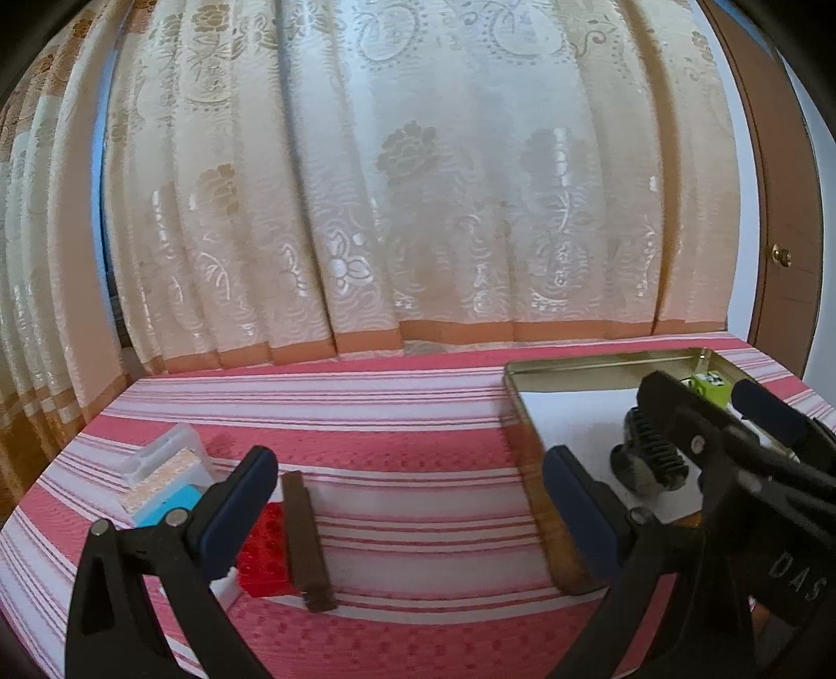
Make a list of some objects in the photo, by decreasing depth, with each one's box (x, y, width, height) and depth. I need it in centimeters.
white paper sheet: [520, 389, 182, 134]; 25.1 cm
clear plastic container: [120, 423, 101, 66]; 17.2 cm
black ribbed plastic part: [625, 407, 65, 81]; 14.7 cm
red plastic block: [236, 502, 62, 95]; 13.8 cm
brown rectangular bar: [280, 471, 57, 142]; 13.2 cm
brown tray: [503, 348, 246, 246]; 12.2 cm

